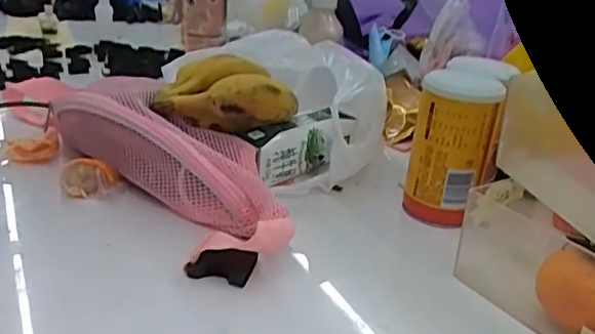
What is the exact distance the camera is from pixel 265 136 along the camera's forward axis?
529mm

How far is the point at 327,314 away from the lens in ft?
1.254

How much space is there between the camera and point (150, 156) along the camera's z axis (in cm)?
48.1

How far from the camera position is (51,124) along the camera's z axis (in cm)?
56.6

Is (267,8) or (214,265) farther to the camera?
(267,8)

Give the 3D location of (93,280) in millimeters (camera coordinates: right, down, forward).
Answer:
(-142, 79, 409)

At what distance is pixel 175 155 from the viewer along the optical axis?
462 mm

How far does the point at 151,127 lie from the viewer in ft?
1.528

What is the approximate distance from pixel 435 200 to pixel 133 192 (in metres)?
0.258

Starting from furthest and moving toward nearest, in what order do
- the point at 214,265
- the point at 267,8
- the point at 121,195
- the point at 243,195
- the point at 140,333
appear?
the point at 267,8
the point at 121,195
the point at 243,195
the point at 214,265
the point at 140,333

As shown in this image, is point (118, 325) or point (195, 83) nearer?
point (118, 325)

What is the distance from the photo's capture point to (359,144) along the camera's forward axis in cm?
52.5

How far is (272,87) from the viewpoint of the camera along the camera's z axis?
0.511 metres

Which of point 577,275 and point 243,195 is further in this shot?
point 243,195

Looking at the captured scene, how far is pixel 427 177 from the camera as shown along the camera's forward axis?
492 mm

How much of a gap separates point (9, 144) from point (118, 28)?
540mm

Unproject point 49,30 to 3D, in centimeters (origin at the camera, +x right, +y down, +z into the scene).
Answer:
(-42.1, -23.3, 99.4)

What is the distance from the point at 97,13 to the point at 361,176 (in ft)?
2.023

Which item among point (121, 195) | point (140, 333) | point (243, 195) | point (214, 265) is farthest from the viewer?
point (121, 195)

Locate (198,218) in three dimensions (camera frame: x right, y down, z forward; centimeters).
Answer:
(-8.0, 4.2, 47.3)

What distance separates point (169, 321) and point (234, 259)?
59 mm

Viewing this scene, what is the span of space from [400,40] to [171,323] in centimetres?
53.4

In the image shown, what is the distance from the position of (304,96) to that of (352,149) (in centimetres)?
10.7
